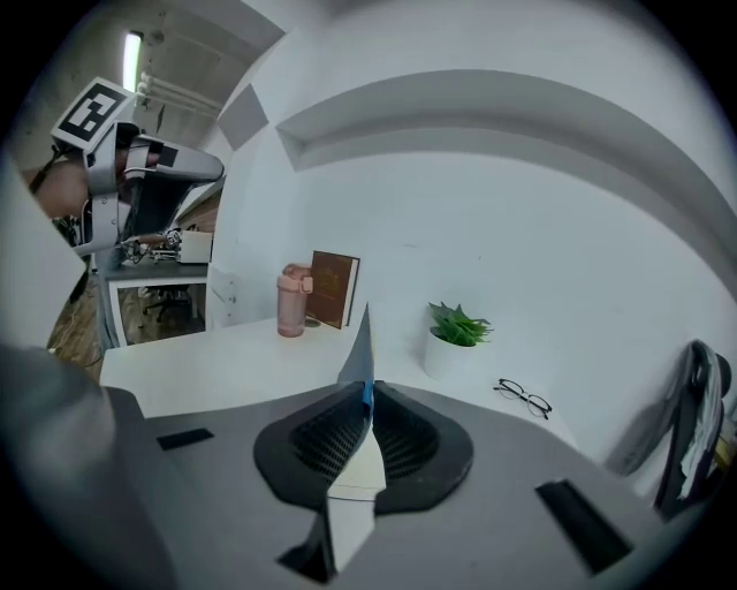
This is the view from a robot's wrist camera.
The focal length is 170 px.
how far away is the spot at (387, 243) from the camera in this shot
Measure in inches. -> 18.7 in.
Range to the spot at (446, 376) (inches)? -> 13.1 in.
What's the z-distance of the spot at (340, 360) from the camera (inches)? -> 14.4 in.
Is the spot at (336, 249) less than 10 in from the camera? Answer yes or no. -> No.
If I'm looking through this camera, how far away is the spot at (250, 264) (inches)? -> 23.8 in.
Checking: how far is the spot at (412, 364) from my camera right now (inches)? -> 15.5 in.
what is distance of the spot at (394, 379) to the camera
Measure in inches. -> 13.2 in.
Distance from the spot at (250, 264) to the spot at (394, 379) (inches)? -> 25.9 in.
